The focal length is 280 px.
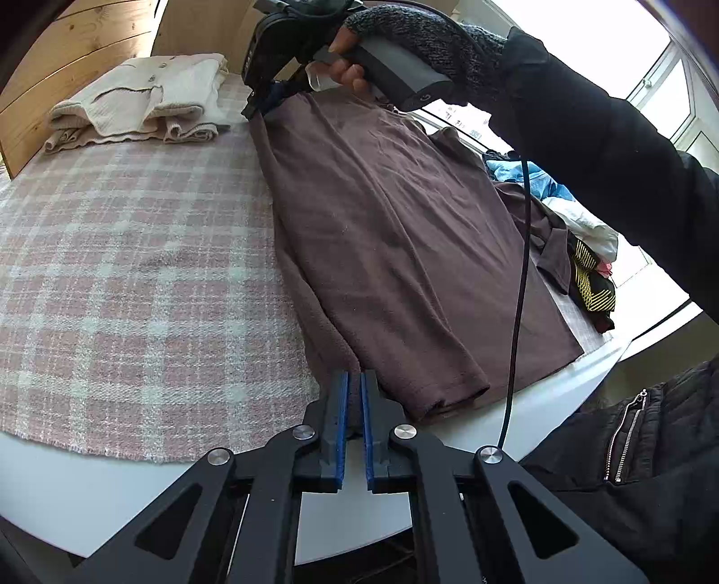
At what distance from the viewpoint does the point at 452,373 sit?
171 millimetres

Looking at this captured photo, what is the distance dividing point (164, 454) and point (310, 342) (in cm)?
10.6

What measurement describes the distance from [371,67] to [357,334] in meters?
0.182

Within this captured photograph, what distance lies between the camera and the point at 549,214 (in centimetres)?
44.1

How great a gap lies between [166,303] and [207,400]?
62 mm

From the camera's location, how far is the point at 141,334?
0.119 meters

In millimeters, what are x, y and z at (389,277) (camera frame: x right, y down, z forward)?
(22, -17, 178)

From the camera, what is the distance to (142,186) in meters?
0.161

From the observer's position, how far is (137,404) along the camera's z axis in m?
0.101

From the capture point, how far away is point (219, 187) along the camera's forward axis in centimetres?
19.6

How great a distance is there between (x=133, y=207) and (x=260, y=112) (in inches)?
7.34

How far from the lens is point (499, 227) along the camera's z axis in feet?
1.324

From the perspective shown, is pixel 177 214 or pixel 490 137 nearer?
pixel 177 214

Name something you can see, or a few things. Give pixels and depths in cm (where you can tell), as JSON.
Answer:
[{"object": "brown garment", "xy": [396, 215]}, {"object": "black cable", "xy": [525, 269]}, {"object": "folded cream cardigan", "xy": [144, 103]}, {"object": "pink plaid cloth", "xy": [134, 251], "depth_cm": 13.7}]

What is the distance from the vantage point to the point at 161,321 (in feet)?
0.421

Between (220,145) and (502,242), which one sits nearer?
(220,145)

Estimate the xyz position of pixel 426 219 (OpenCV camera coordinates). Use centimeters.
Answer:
(8.1, -9.8, 30.0)
